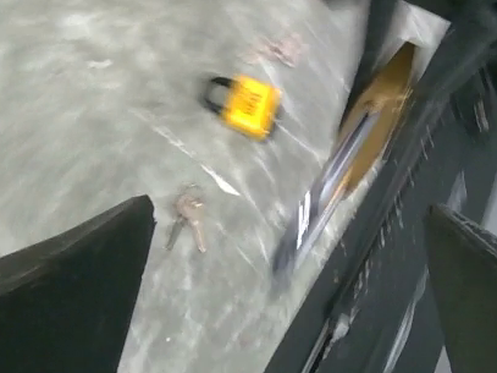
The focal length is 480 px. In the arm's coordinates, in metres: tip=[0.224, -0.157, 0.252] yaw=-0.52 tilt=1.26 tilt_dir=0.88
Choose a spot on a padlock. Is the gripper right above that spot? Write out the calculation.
Padlock: pixel (250, 107)
Where the gripper would land: (143, 272)
Error right in the picture ≈ 0.067 m
Error up in the picture ≈ 0.139 m
Picture right, in the arm's axes = (cos(yaw), sin(yaw)) = (cos(-0.52), sin(-0.52)) = (0.868, -0.497)
Picture up, in the arm's axes = (-sin(yaw), cos(yaw)) = (0.497, 0.868)
Move = error right · picture right + error up · picture up = 0.067 · (0.868, -0.497) + 0.139 · (0.497, 0.868) = (0.127, 0.087) m
Goal = tip + move = (0.224, -0.157) + (0.127, 0.087) = (0.351, -0.070) m
Length of the move = √(0.127² + 0.087²) = 0.154 m
Lined up (within 0.02 m)? 0.154 ≥ 0.02, so no
